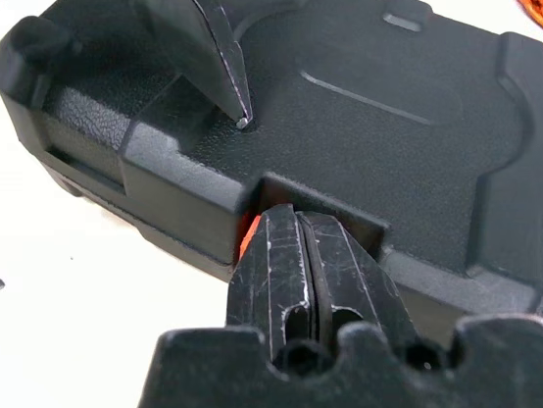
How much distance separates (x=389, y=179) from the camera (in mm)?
115

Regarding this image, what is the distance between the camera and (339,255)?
7.8 centimetres

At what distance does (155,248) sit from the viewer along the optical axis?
0.500 ft

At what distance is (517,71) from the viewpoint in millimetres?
155

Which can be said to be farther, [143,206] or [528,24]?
[528,24]

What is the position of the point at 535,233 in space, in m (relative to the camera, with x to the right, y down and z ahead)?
(0.075, 0.009, 0.109)

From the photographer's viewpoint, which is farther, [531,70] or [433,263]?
[531,70]

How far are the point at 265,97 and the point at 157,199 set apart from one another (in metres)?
0.048

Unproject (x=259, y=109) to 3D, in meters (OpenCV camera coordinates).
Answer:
(-0.004, -0.030, 0.125)

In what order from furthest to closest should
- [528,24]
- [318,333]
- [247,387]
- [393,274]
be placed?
[528,24], [393,274], [318,333], [247,387]

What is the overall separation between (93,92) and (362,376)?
0.114 metres

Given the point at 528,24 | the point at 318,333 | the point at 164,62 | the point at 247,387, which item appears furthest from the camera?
the point at 528,24

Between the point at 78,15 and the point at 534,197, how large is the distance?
0.536ft

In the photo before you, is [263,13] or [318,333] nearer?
[318,333]

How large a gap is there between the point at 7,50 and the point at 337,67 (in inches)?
4.32

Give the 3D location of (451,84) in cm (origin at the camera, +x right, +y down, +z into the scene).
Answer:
(6.8, -4.5, 14.7)

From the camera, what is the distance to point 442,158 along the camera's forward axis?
12.3 cm

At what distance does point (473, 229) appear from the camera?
0.108 metres

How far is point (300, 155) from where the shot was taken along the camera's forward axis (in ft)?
0.381

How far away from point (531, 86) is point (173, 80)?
0.134m

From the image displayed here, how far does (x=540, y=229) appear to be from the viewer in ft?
0.363

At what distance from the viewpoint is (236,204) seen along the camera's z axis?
0.353 feet

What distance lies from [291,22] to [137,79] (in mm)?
69
